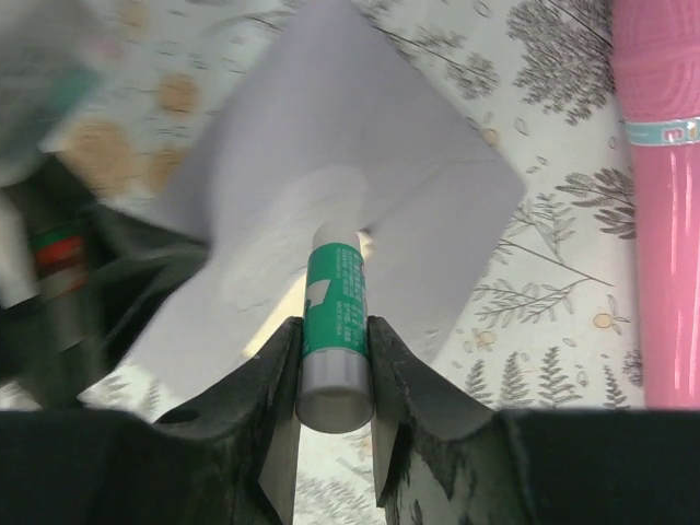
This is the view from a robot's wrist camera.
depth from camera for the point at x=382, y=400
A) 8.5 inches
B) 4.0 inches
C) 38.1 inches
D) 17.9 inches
B) 4.0 inches
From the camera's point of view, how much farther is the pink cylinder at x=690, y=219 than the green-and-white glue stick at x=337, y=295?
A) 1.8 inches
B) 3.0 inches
A) 1.8 inches
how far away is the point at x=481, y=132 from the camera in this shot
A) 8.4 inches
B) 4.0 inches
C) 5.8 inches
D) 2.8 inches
A) 8.4 inches
